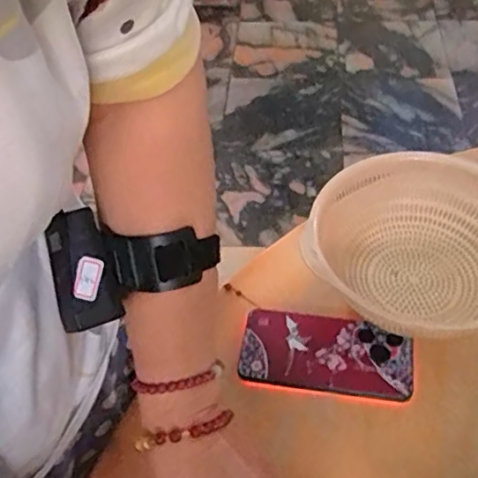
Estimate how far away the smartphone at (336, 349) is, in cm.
56.5
